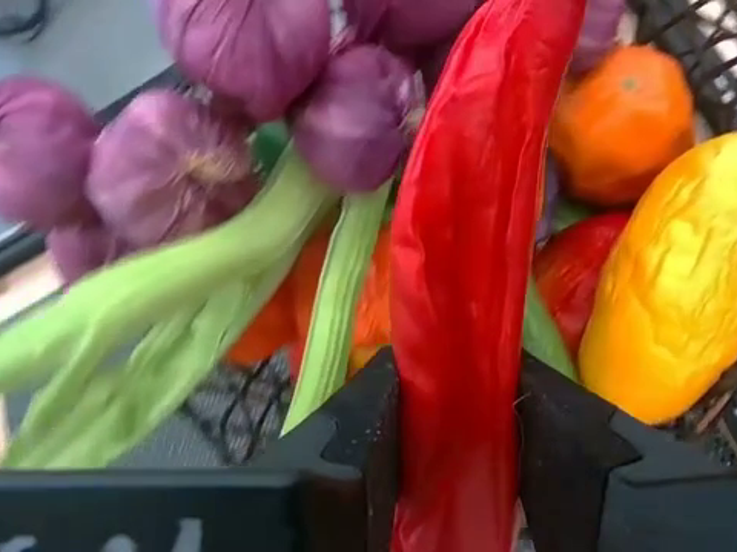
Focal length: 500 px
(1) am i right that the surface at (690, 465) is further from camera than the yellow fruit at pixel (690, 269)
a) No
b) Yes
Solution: a
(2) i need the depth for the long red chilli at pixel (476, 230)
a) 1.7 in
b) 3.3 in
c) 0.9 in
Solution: b
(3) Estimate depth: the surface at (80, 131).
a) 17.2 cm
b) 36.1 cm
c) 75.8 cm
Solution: a
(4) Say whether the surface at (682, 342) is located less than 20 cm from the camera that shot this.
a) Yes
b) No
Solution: a
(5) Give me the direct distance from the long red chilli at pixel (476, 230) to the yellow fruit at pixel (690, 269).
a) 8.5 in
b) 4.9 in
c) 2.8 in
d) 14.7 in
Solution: b
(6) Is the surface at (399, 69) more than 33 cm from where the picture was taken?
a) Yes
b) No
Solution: b
